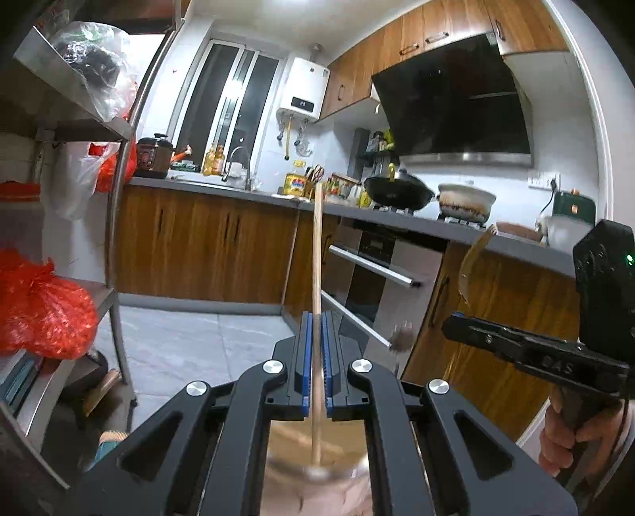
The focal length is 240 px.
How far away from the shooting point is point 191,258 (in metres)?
1.291

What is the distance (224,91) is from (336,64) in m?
0.985

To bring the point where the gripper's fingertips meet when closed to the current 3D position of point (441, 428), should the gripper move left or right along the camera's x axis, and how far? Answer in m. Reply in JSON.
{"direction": "right", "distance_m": 0.035}

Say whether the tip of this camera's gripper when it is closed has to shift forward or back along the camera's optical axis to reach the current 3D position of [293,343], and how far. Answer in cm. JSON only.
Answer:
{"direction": "back", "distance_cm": 3.5}

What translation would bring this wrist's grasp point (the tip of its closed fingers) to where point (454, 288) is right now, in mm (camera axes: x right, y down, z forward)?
(363, 37, 425)

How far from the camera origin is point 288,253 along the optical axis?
5.071 ft

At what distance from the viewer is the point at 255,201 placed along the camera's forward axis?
1372 mm

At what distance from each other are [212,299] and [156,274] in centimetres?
38.9

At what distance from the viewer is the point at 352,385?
0.074 meters

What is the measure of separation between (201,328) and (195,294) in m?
0.227

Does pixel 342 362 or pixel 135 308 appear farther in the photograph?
pixel 135 308

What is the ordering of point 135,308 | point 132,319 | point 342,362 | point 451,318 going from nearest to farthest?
point 342,362 → point 451,318 → point 132,319 → point 135,308

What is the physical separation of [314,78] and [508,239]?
197.3 centimetres

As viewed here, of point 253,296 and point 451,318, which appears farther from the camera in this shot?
point 253,296

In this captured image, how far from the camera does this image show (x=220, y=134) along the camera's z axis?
1.730 m

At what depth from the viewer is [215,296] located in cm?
141.1

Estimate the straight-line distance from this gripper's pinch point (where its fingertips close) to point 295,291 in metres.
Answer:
1.327

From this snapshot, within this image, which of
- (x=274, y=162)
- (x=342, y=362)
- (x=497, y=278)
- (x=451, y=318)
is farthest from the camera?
(x=274, y=162)

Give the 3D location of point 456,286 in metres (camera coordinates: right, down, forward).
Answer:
(0.365, 0.066, 0.550)

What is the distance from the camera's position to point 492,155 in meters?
0.840

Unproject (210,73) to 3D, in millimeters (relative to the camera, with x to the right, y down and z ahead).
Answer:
(-898, -1625, 1508)

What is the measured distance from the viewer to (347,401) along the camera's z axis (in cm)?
6.7

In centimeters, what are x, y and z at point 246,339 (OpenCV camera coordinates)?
(-37.6, 43.7, 126.9)

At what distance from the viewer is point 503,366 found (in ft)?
1.278

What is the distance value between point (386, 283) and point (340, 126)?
1.515 m

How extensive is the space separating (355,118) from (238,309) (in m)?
1.584
